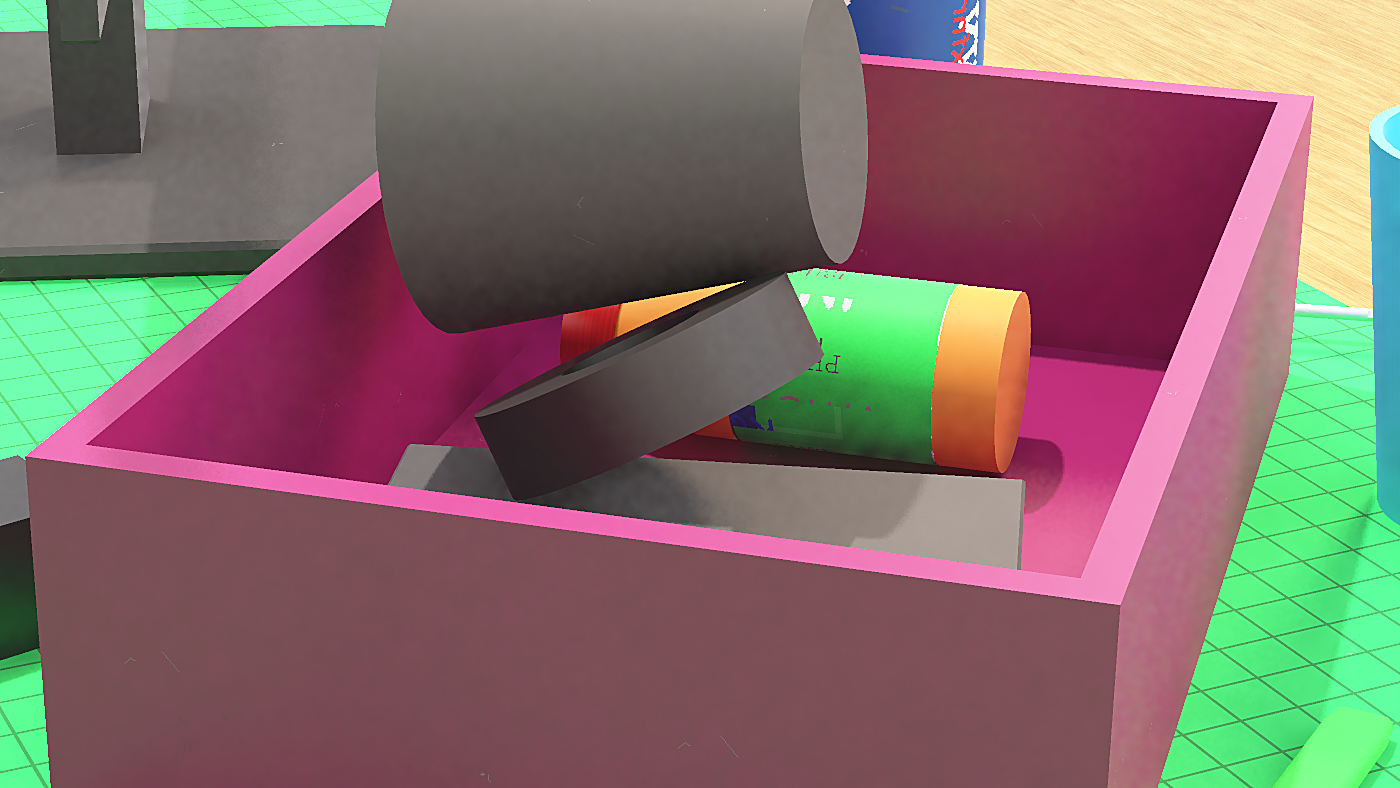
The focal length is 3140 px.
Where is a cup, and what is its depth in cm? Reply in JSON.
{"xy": [614, 149], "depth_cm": 64.8}
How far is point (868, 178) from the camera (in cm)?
81.8
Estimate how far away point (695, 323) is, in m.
0.623
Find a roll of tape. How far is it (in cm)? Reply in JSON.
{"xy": [649, 386], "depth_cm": 61.8}
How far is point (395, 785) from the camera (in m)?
0.573
